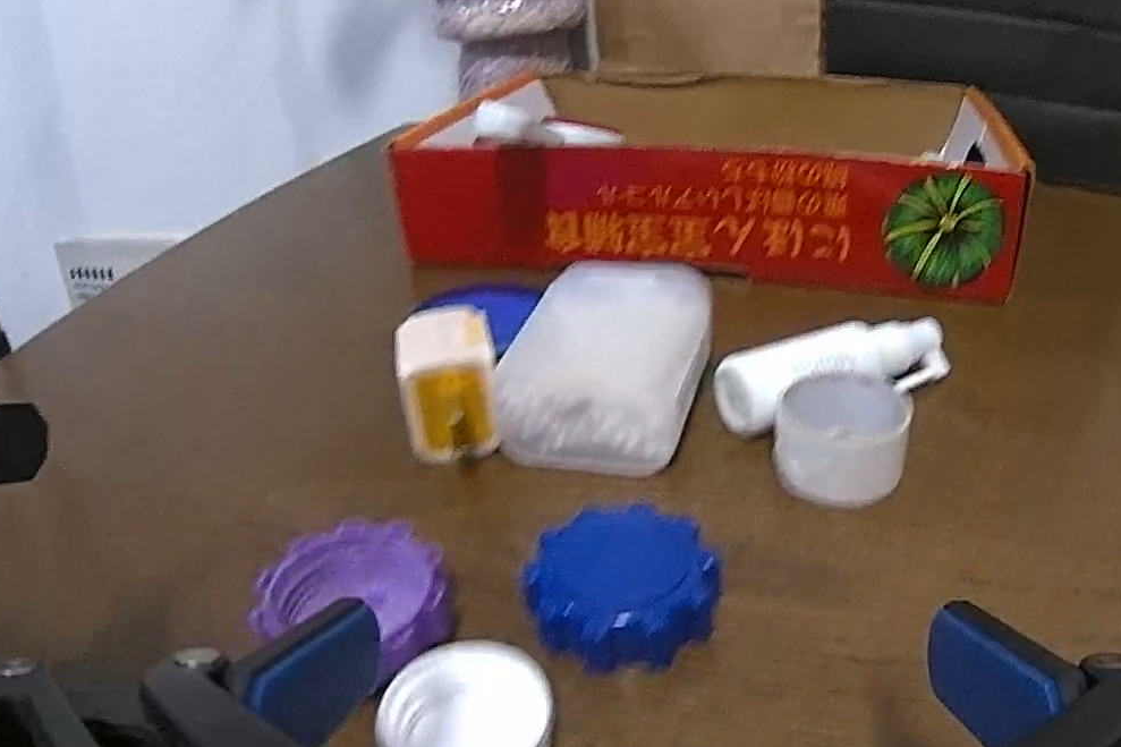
the on-screen vertical direction for getting the red cardboard box seen at x=712, y=225 to the white cup-shaped cap seen at x=843, y=439 is down
Considering only the image's vertical axis, the way the white screw cap seen at x=466, y=724 lies from the white spray bottle seen at x=826, y=362 is down.
the translucent tub seen at x=603, y=376 is the destination; in depth from the camera, the red cardboard box seen at x=712, y=225 goes closer
If the robot picked up the white spray bottle seen at x=826, y=362, it would carry it to the white screw cap seen at x=466, y=724 by moving it to the left in the frame.
